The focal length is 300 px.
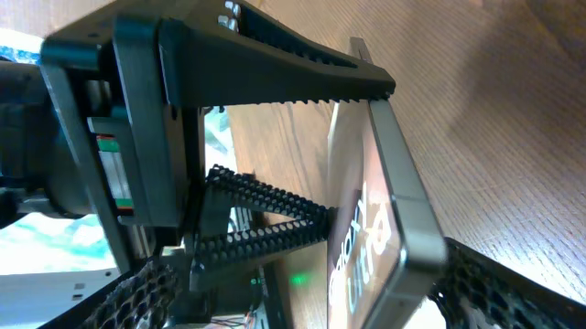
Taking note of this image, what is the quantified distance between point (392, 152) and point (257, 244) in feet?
0.30

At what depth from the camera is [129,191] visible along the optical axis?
8.3cm

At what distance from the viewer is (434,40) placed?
26.0cm

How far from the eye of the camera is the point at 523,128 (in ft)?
0.63

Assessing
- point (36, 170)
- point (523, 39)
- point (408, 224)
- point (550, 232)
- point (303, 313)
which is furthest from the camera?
point (303, 313)

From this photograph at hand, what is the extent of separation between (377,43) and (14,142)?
319 mm

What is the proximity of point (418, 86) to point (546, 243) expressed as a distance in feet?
0.51

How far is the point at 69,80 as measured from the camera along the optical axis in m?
0.07

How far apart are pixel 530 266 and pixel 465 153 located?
3.27 inches

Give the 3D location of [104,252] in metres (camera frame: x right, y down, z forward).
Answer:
(-0.780, 0.379, 1.240)

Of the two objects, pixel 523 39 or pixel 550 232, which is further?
pixel 523 39

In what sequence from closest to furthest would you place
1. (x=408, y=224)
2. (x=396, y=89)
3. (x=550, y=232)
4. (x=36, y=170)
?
(x=408, y=224) → (x=36, y=170) → (x=550, y=232) → (x=396, y=89)

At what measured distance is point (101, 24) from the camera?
7.9 cm

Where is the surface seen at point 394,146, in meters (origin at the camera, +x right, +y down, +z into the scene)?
(0.028, -0.004, 0.080)

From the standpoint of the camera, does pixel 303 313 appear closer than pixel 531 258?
No

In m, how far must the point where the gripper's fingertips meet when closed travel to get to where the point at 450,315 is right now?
0.05

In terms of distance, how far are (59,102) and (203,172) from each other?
0.09 metres

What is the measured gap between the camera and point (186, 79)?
0.222 ft

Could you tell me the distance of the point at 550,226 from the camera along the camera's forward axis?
0.562ft

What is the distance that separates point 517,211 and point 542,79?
0.279 feet

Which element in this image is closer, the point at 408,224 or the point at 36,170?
the point at 408,224

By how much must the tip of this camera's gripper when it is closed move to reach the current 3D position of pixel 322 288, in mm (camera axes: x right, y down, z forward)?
(37, 109, 243)

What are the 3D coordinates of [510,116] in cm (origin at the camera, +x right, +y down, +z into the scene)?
(14.8, -3.1, 19.8)

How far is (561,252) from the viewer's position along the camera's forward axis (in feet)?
0.54

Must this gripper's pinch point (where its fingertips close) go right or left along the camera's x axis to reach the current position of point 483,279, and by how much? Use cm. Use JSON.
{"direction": "right", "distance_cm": 4.7}

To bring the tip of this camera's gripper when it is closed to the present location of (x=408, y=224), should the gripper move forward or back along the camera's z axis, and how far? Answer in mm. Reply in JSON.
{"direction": "back", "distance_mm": 34}

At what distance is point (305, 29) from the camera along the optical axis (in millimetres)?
470
